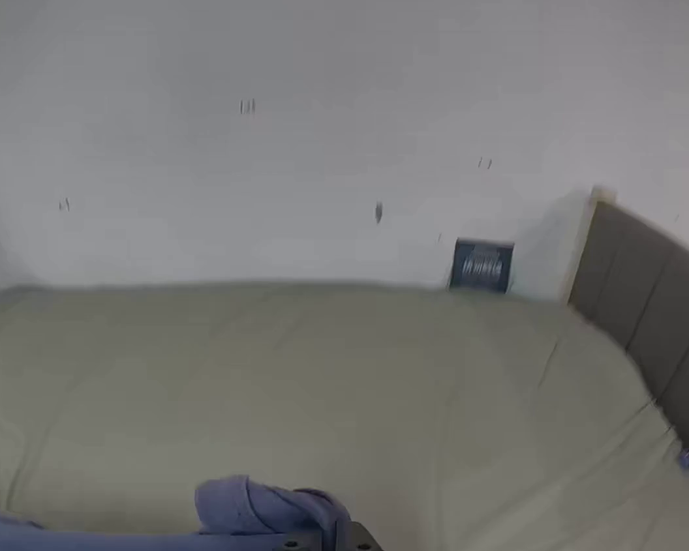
| true distance the point at (503, 377) to the point at (117, 470) | 672 mm |
| depth reading for the point at (620, 338) | 696 mm |
| nearest to cam (the point at (117, 470)|the point at (609, 149)) | The point at (117, 470) |
